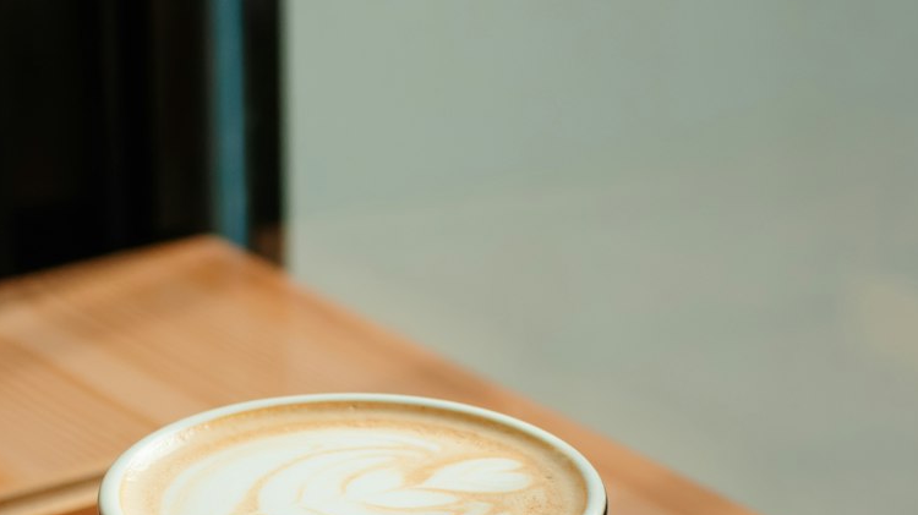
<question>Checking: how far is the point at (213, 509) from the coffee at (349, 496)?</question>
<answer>3.1 centimeters</answer>
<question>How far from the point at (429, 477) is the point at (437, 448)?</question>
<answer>1.8 centimeters</answer>
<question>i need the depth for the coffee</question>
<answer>70.3 centimeters</answer>
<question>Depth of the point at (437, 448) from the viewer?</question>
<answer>73.1 centimeters</answer>
